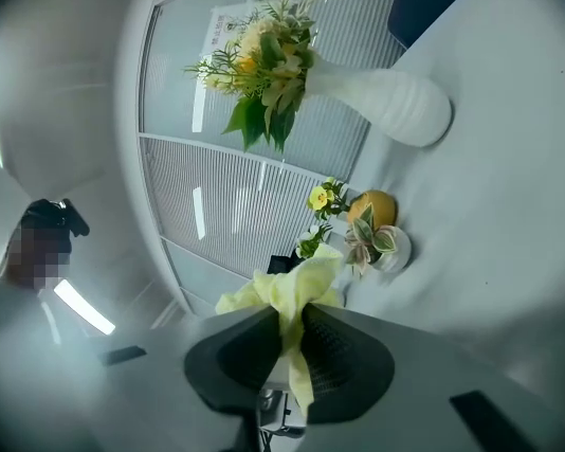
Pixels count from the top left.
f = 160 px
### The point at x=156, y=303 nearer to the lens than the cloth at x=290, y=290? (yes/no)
no

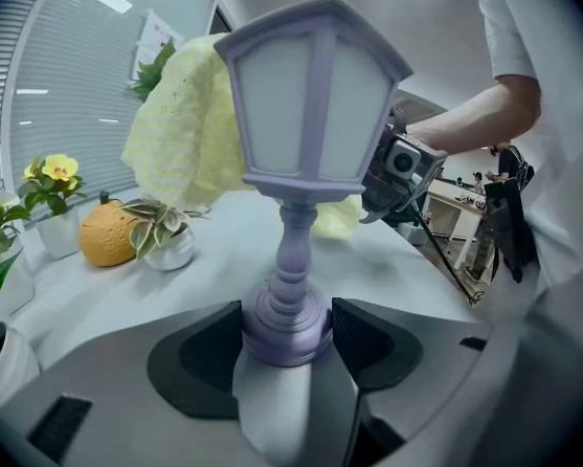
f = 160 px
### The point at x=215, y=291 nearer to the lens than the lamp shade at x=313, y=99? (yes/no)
no

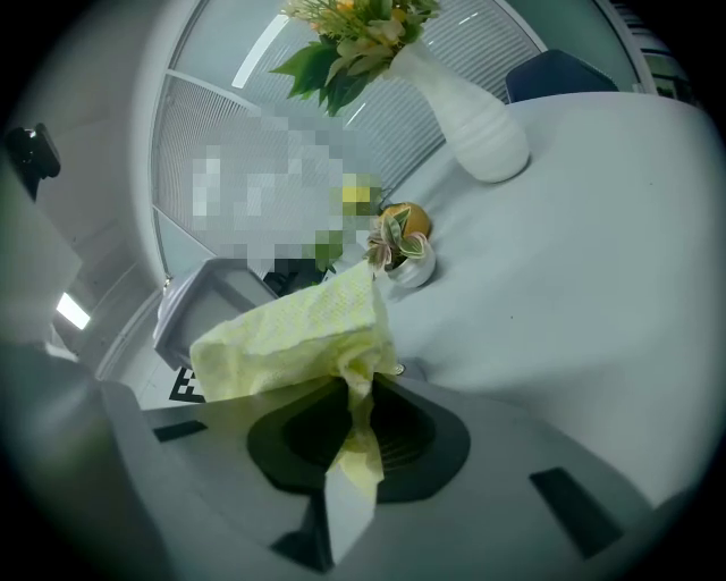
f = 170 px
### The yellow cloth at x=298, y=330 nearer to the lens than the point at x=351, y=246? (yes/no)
yes

